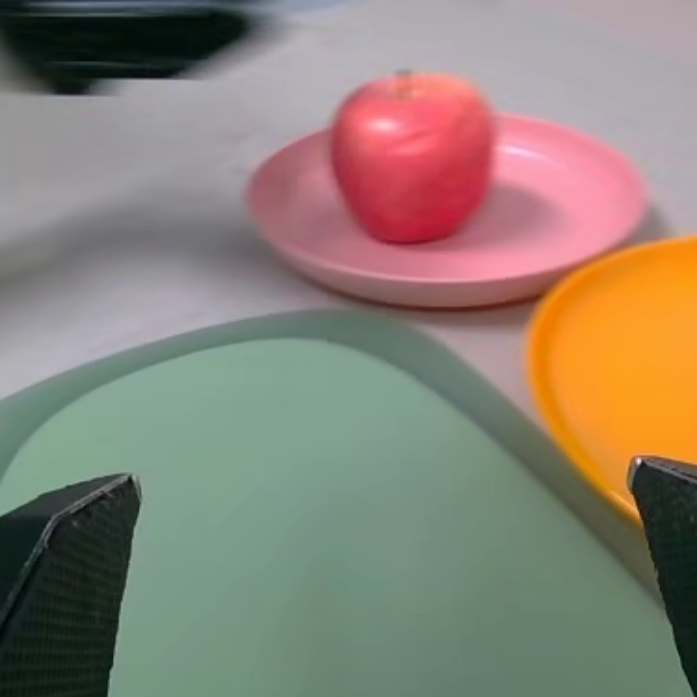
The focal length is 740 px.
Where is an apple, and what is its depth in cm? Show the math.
Position in the image: (415, 131)
Edge pixels: (412, 73), (412, 242)
Span in pixels = 242 - 73 = 169 px
True span: about 7.5 cm
Distance from the camera = focal length * true span / span in pixels = 740 * 7.5 / 169 = 32.8 cm
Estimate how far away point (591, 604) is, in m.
0.20
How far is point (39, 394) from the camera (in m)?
0.29
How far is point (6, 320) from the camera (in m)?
0.34
